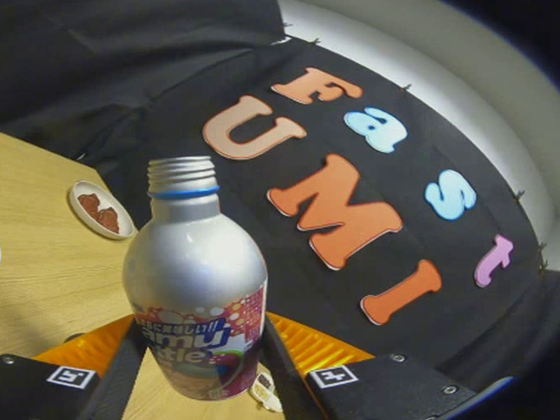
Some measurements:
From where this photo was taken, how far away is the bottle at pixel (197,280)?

9.5 cm

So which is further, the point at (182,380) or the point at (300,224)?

the point at (300,224)

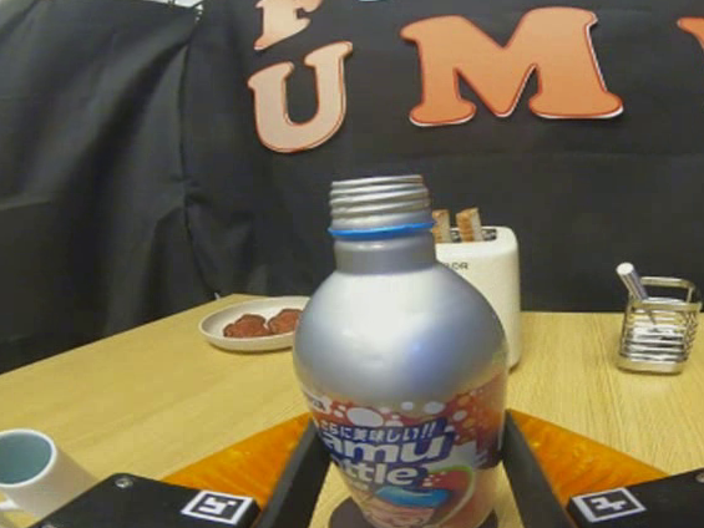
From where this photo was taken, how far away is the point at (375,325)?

10.6 cm

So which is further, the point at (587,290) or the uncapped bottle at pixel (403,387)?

the point at (587,290)

